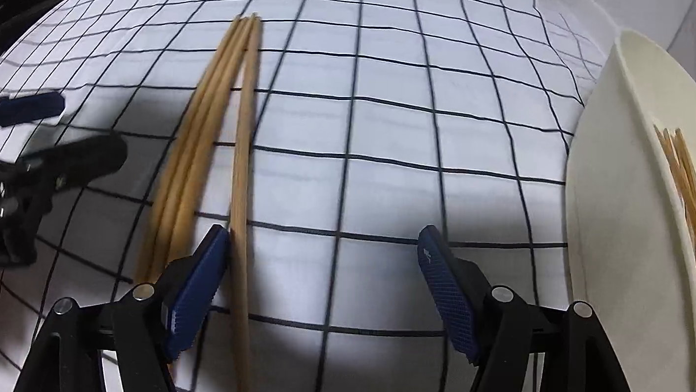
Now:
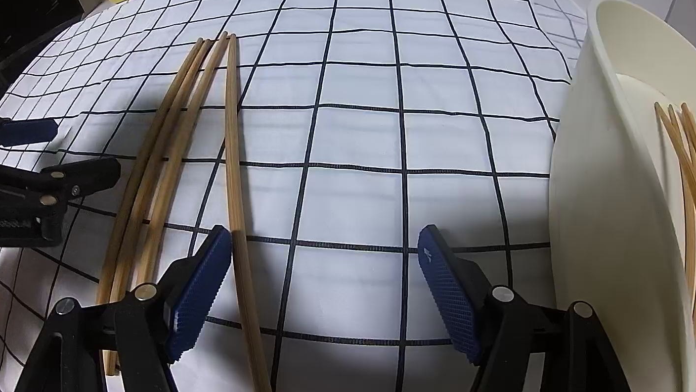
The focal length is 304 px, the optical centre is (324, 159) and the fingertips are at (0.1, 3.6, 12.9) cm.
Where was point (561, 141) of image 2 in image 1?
[576, 152]
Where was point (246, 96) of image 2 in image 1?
[277, 81]
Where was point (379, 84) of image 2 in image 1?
[411, 83]
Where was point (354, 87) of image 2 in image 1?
[387, 83]
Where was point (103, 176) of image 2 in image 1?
[106, 156]
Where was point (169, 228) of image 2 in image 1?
[200, 216]
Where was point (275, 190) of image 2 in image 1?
[314, 180]
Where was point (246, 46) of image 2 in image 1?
[272, 30]
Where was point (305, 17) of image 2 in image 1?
[332, 8]
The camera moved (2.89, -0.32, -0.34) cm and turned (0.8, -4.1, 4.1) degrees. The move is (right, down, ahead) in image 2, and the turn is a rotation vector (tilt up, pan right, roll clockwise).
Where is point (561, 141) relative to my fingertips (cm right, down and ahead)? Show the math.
Same point in image 1: (576, 152)
Lens distortion: too large to triangulate
Depth: about 11.3 cm
Right of the camera: about 11.3 cm
Down from the camera: about -0.9 cm
From the fingertips = (right, down, depth) - fingertips = (11.3, -0.9, 11.3) - (0.1, 3.6, 12.9) = (11.2, -4.5, -1.6) cm
Between the fingers? no
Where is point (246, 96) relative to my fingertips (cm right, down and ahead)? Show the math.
Same point in image 1: (277, 81)
Lens distortion: small
Corrected for the turn = (277, 81) rotated by (-0.8, 4.1, -4.1) degrees = (294, 89)
Parallax in x = 294 - 246 = 48 px
Pixels from centre = 294 - 324 = -30 px
Depth = (focal length * move right - pixels from centre * move ahead) / parallax = (304 * 2.89 - (-30) * (-0.34)) / 48 = (878.56 - 10.2) / 48 = 868.36 / 48 = 18.1 cm
Right of the camera: about -4.9 cm
Down from the camera: about -3.9 cm
From the fingertips = (right, down, depth) - fingertips = (-4.9, -3.9, 18.1) - (0.1, 3.6, 12.9) = (-5.0, -7.5, 5.2) cm
Between the fingers? no
